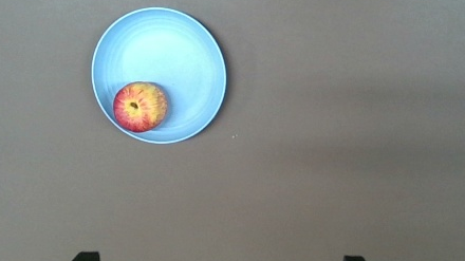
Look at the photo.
the apple seen at 141,105 measured width	7.5 centimeters
the apple seen at 141,105–the blue plate seen at 177,56 distance	9.4 centimeters
